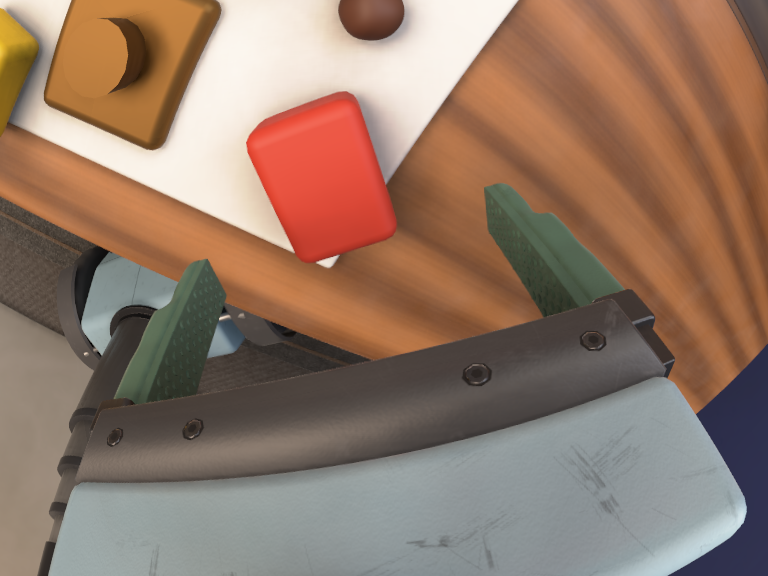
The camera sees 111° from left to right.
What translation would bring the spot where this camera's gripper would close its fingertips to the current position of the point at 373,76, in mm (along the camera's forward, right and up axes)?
(31, 9, 90)

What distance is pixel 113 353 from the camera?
588mm

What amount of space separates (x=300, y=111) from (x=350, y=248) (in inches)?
2.80

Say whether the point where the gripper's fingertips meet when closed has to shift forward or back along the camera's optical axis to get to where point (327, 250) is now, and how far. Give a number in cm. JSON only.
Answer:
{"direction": "forward", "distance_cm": 4.3}

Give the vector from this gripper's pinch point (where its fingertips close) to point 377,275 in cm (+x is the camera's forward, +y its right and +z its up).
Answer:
(11.3, 1.0, -0.9)

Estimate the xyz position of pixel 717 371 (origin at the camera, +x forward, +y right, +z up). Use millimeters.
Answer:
(420, 482, -121)

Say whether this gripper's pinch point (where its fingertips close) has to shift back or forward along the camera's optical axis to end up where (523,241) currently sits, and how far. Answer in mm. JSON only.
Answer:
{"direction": "back", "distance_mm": 38}

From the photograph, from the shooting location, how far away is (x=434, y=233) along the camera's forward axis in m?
0.250

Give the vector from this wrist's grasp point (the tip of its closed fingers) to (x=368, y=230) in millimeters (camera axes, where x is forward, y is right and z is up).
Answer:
(39, 7, 10)

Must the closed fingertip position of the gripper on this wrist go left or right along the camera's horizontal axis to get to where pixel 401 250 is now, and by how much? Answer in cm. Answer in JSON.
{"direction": "right", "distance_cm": 2.6}

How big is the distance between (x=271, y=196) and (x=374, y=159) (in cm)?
5.1

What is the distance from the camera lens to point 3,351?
920 millimetres

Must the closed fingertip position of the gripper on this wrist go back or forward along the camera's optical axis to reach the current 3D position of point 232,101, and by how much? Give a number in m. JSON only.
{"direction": "forward", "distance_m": 0.029}

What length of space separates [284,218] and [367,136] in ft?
0.180

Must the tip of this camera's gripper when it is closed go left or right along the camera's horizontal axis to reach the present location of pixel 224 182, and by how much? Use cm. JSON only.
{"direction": "left", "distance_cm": 7.6}

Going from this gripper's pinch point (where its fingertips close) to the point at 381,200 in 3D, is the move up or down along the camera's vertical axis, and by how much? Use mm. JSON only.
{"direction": "up", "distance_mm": 23}

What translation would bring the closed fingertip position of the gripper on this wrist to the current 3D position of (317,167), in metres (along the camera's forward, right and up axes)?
(0.017, -0.015, 0.036)

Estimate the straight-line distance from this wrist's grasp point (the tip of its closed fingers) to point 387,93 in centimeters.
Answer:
9.2

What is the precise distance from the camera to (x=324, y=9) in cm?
15.8

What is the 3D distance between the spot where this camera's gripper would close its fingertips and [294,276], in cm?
11.6
